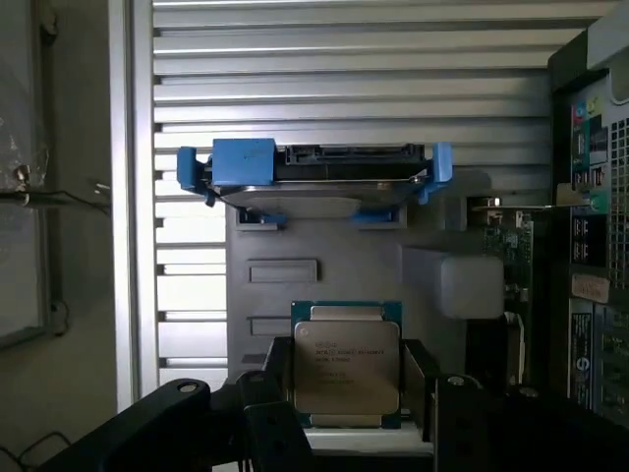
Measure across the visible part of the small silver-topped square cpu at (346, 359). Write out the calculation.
Real size: about 3.2 cm
Edge pixels: (346, 321), (346, 414)
Apparent size = 414 - 321 = 93 px
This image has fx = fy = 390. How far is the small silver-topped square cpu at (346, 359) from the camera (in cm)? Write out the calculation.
Depth = focal length * real size / apparent size = 390 * 3.2 / 93 = 13.4 cm
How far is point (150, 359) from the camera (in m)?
0.327
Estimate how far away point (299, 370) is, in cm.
13.6
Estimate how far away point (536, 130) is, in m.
0.316
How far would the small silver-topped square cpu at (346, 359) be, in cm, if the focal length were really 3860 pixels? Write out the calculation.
Depth = focal length * real size / apparent size = 3860 * 3.2 / 93 = 132.8 cm
